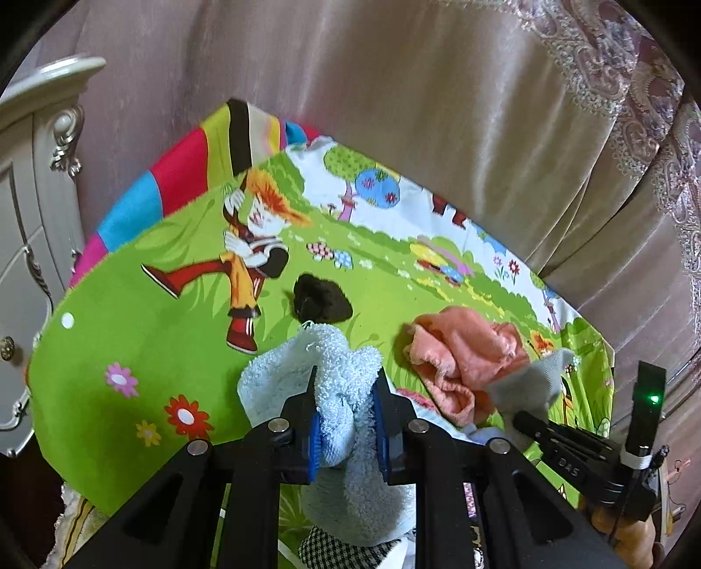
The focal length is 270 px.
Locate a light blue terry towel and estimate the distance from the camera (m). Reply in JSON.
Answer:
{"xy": [333, 377], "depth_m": 0.101}

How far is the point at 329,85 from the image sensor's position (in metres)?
0.386

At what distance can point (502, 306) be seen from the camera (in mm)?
491

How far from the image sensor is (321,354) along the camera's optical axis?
0.112 metres

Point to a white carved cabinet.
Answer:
(26, 219)

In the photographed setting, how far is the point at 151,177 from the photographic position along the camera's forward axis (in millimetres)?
163

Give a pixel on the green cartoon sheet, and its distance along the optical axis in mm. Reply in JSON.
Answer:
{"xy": [132, 307], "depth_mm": 145}

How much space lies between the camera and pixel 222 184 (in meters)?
0.250

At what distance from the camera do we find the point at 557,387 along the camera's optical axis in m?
0.173

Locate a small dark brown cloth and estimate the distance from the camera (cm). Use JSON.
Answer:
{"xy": [322, 300], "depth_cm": 24.1}

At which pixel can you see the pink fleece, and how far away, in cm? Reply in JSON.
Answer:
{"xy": [460, 359], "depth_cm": 23.7}

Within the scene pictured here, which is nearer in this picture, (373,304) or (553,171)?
(373,304)

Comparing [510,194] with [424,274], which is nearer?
[424,274]

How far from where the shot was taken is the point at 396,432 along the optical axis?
0.249 ft

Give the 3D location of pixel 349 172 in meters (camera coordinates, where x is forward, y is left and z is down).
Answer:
(0.506, -0.009, -0.264)

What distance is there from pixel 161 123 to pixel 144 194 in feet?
1.083

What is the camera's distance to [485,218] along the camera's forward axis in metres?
0.544

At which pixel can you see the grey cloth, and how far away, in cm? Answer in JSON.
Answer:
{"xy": [530, 385], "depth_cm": 19.1}

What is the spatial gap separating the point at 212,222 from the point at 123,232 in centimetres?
10.7

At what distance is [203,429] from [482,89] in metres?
0.588

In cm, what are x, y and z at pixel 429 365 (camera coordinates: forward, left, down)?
(26.2, -8.6, 6.4)

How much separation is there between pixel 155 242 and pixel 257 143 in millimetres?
204
